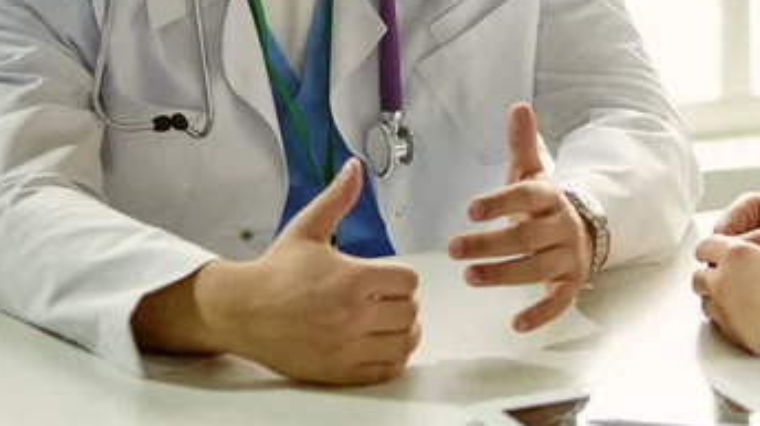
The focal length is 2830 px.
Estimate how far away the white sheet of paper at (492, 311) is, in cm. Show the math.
Opposite edges: (418, 344), (599, 327)
Physical span ≈ 12.0 cm
Span in the image = √((599 − 418)² + (344 − 327)²) = 182 px
Distance from the camera = focal length × physical span / span in the image = 2830 × 12.0 / 182 = 186.6 cm
